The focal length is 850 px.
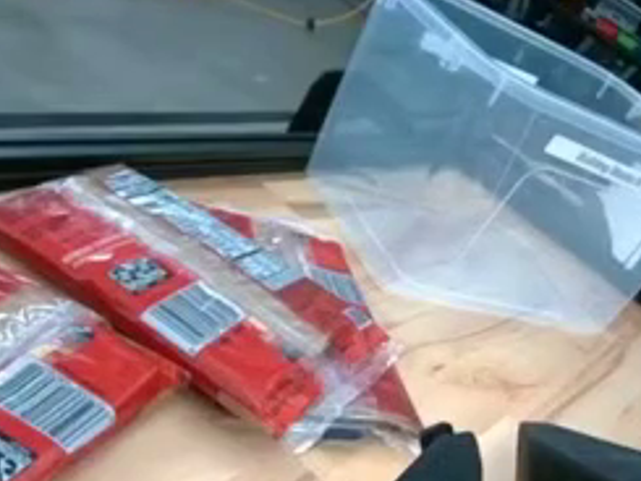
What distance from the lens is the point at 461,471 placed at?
0.289 ft

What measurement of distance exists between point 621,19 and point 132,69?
174.7 centimetres

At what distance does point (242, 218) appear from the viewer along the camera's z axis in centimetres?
48.9

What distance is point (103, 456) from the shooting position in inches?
12.01

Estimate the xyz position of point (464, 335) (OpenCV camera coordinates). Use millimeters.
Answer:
(90, 60, 518)

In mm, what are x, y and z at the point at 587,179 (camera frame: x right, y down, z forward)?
(165, -38, 512)

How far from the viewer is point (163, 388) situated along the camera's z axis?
334 millimetres

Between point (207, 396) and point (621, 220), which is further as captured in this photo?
point (621, 220)

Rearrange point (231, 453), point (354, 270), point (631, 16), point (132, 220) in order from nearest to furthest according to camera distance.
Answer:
point (231, 453) → point (132, 220) → point (354, 270) → point (631, 16)

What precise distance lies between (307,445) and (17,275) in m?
0.136

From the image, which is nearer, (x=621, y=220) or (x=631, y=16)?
(x=621, y=220)

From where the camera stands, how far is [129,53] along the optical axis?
3198 millimetres

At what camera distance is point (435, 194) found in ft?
1.644

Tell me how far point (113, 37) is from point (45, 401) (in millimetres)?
3145

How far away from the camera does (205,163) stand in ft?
1.755

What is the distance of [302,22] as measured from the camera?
4222 mm

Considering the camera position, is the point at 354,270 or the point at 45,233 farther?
the point at 354,270

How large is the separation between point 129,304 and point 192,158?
182 mm

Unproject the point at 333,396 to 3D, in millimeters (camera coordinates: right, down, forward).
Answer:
(6, 69, 369)

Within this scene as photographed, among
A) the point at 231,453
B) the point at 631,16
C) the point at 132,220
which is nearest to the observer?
the point at 231,453

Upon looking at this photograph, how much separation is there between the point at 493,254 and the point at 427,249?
47 mm

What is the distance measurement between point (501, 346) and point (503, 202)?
9.3 centimetres

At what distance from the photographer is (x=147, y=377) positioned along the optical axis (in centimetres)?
32.7
